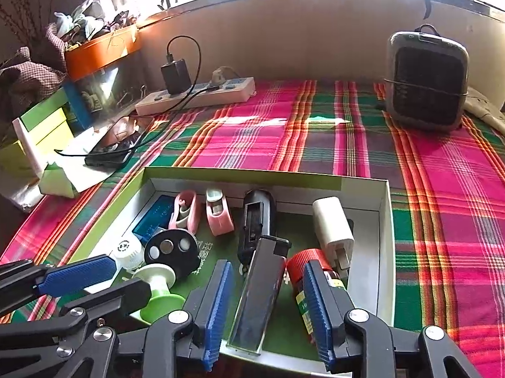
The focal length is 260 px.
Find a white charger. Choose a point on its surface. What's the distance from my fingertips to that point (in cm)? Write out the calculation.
Where the fingertips would meet: at (267, 273), depth ≈ 12.9 cm
White charger: at (330, 225), depth ≈ 16.5 cm
Ahead = object depth - fingertip depth = 16.5 - 12.9 = 3.6 cm
Right of the fingertips ≈ 4.2 cm
Down from the fingertips ≈ -2.2 cm
Distance = √(ahead² + right² + down²) = √(3.6² + 4.2² + (-2.2)²) = 6.0 cm
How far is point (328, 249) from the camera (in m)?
0.160
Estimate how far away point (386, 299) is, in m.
0.133
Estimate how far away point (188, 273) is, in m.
0.184
